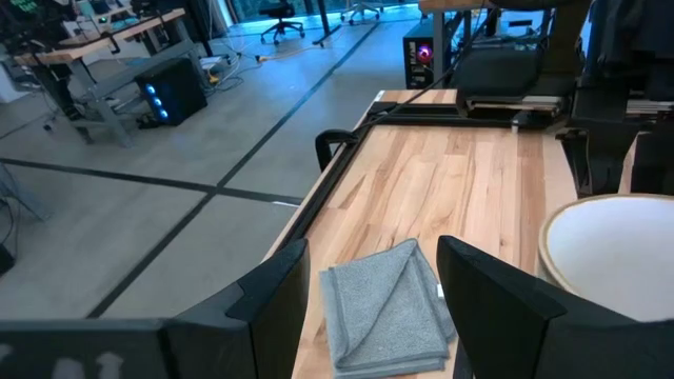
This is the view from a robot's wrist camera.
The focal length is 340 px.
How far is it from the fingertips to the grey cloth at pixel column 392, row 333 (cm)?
I estimate 33.4 centimeters.
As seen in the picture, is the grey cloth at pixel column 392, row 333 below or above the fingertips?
In the picture, the grey cloth at pixel column 392, row 333 is below the fingertips.
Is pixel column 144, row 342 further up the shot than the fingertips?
No.
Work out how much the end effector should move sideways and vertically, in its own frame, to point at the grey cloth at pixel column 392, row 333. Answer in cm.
You'd move 5.1 centimeters right and 24.0 centimeters down.
